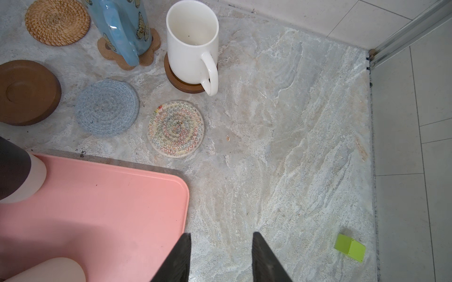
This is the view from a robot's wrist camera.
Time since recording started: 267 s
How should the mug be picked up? Gently, by its handle
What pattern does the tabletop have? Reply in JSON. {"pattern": "marbled"}
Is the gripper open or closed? The gripper is open.
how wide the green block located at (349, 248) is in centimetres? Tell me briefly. Something like 3.1 cm.
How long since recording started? 267 seconds
